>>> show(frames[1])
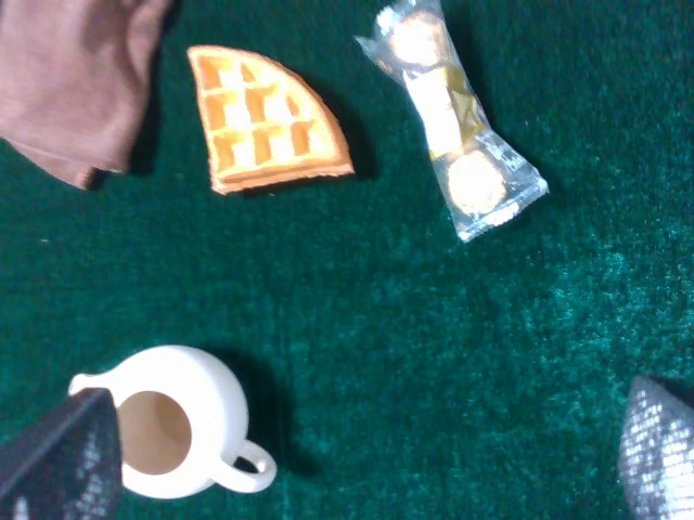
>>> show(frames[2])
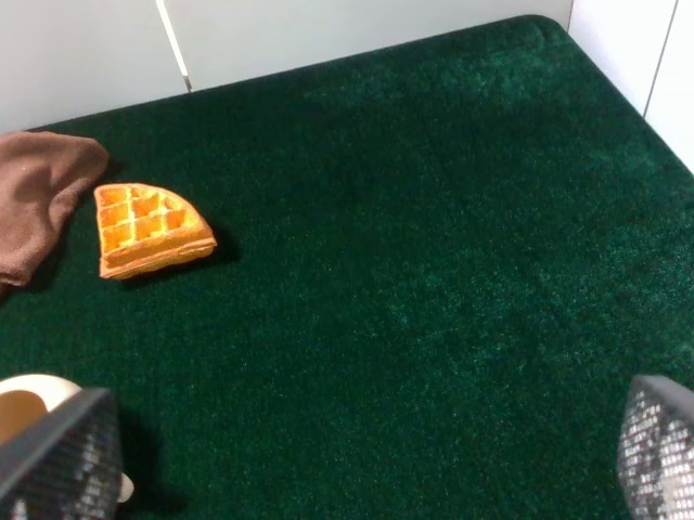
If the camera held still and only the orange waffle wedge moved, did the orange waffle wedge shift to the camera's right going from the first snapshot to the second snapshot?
No
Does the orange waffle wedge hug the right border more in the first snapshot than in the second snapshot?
Yes
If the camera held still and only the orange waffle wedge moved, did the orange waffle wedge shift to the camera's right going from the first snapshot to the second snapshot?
No
